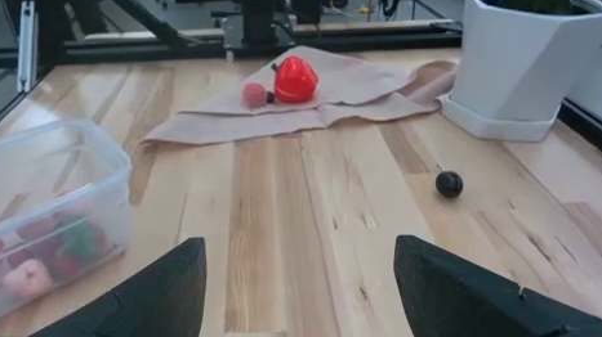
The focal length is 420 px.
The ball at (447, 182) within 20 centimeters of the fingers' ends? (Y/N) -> N
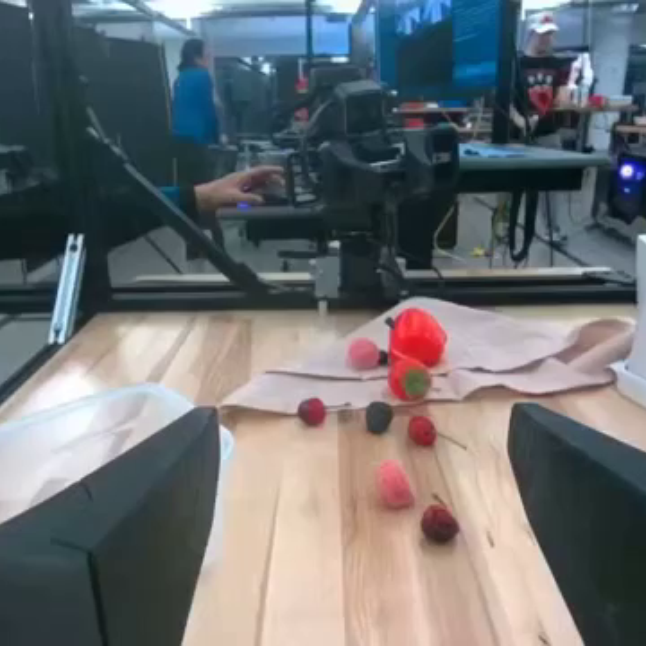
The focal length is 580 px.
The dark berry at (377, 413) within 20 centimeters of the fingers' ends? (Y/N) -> N
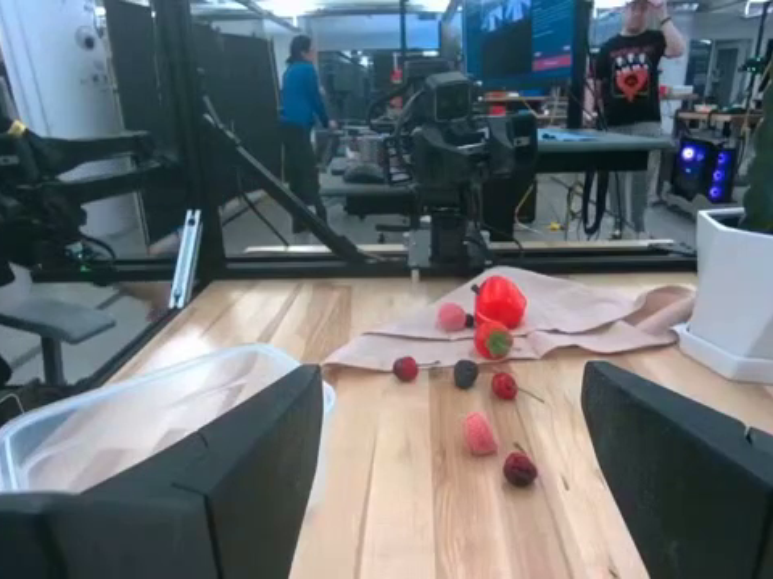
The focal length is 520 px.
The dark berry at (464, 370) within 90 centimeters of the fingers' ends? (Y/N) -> Y
